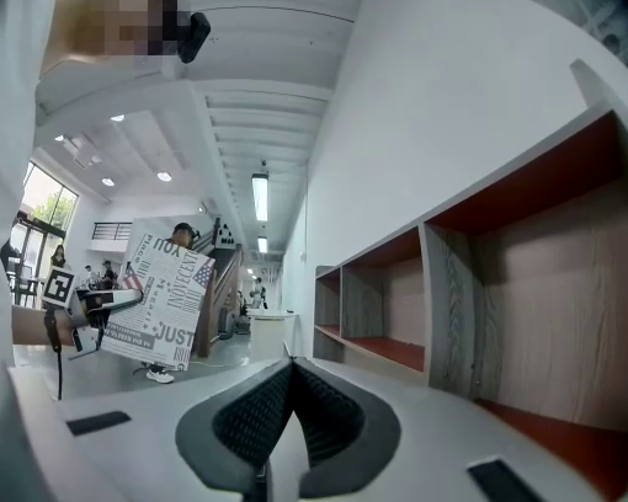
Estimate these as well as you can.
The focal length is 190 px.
### Report the depth value at pixel (330, 139). Report lengths in m.
1.36

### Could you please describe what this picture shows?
A gripper's dark jaws point into a bright white room with an empty wooden shelf unit on the right, while a person in a cap stands behind a large newsprint-patterned board on the left.

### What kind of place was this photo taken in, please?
A bright indoor space with white walls

### Where along the depth axis is the shelf at (464, 293), counting from the camera, in m?
0.24

### Can you tell how far the point at (159, 300) is from the camera, in m?
0.27

### which one closer to camera, pixel (203, 321) or pixel (224, 122)?
pixel (224, 122)

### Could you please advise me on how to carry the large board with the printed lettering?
Hold it by the edges with both hands

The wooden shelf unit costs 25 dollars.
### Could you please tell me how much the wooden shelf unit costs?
25 dollars

